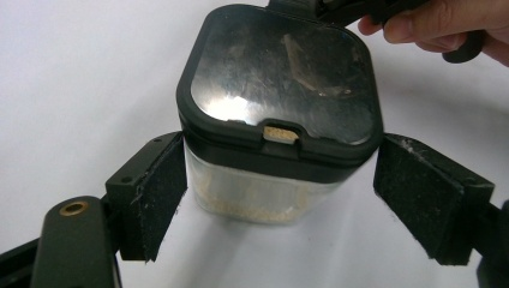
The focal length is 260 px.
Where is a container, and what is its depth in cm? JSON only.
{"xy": [277, 99], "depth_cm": 10.0}
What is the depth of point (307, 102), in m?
0.101
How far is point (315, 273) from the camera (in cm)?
14.4
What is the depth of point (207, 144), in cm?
9.5
